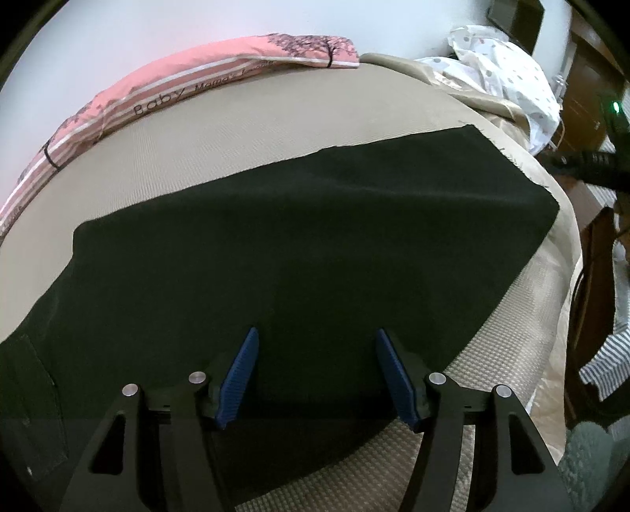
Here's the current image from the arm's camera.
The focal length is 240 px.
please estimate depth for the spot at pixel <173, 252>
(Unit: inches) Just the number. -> 5.7
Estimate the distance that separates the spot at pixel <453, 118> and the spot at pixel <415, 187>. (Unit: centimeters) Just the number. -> 26.6
